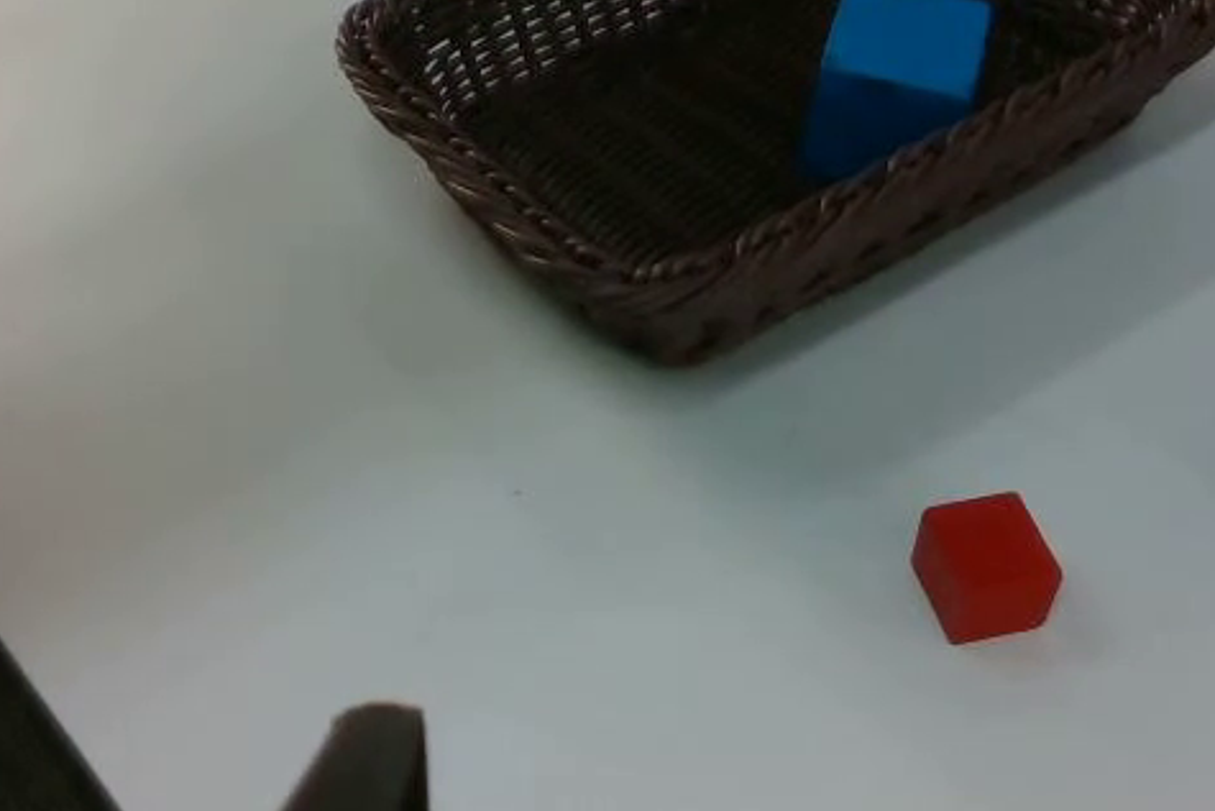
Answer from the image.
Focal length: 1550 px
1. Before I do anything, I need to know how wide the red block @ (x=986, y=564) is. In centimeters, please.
3.8 centimeters.
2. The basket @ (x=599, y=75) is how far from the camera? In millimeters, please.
604 millimeters.
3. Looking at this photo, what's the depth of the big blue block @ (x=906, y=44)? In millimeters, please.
524 millimeters.
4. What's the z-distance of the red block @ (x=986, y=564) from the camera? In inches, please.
17.1 inches.
